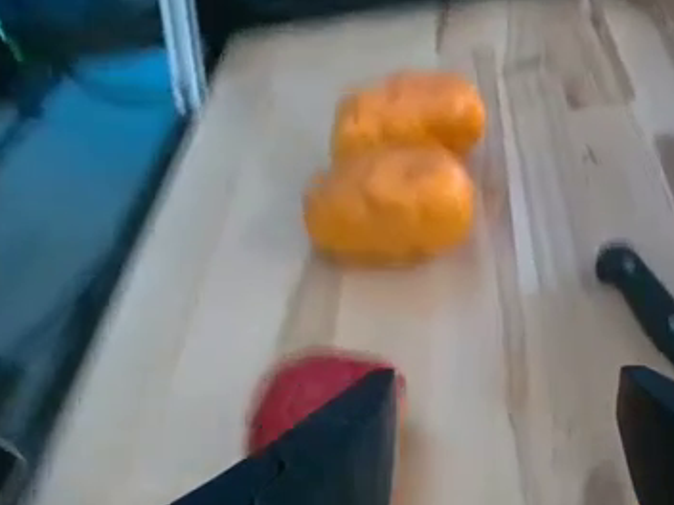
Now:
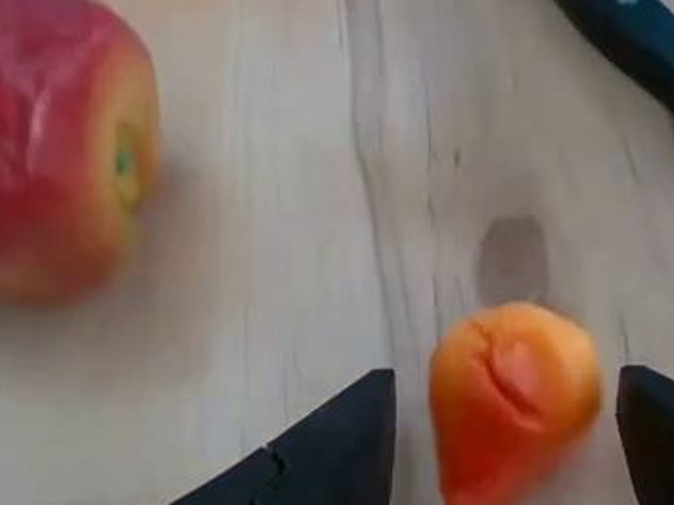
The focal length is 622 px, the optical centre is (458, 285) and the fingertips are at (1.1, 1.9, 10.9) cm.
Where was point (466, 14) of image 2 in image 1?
[577, 324]
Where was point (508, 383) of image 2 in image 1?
out of view
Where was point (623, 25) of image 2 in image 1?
[672, 344]
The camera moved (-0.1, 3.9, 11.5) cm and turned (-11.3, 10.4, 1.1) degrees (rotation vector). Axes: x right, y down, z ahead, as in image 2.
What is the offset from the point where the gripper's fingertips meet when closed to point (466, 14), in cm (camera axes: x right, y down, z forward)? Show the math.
Same point in image 1: (577, 324)
Lens distortion: small
With the camera's turn undone = (577, 324) rotated by (11.3, -10.4, -1.1) degrees = (462, 200)
Shift in y = 200 - 14 = 186 px
Pixels from centre = 200 - 285 = -85 px
Depth = (focal length × move down - pixels from centre × move ahead) / shift = (622 × 3.9 - (-85) × 11.5) / 186 = (2425.8 - (-977.5)) / 186 = 3403.3 / 186 = 18.3 cm
Right of the camera = (x - centre x) × depth / focal length = (466 - 458) × 18.3 / 622 = 0.2 cm
Down from the camera = (y - centre y) × depth / focal length = (14 - 285) × 18.3 / 622 = -8.0 cm
From the fingertips = (right, down, depth) - fingertips = (0.2, -8.0, 18.3) - (1.1, 1.9, 10.9) = (-0.9, -9.9, 7.4) cm
If I closed now, would that point be between the fingertips? no
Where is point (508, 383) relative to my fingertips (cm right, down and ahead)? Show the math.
Same point in image 1: out of view, so can't triangulate
Estimated depth ≈ 10.1 cm
Right of the camera = (x - centre x) × depth / focal length = (508 - 458) × 10.1 / 622 = 0.8 cm
Down from the camera = (y - centre y) × depth / focal length = (383 - 285) × 10.1 / 622 = 1.6 cm
From the fingertips = (right, down, depth) - fingertips = (0.8, 1.6, 10.1) - (1.1, 1.9, 10.9) = (-0.3, -0.3, -0.8) cm
If I closed now, would that point be between the fingertips? yes
